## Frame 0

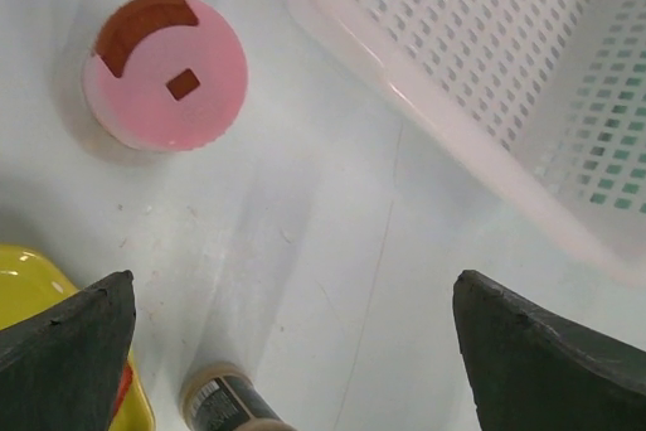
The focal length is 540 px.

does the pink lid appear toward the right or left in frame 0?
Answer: left
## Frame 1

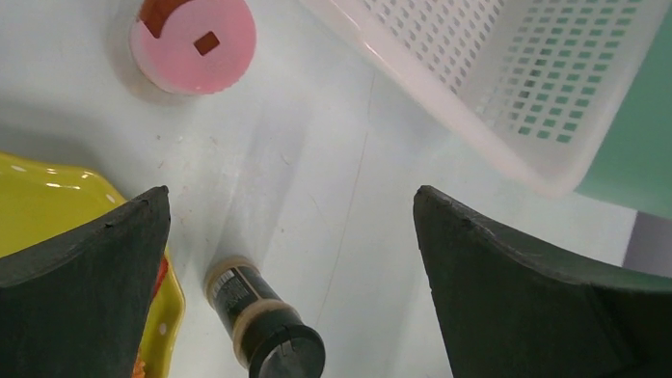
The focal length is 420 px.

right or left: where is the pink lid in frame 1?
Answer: left
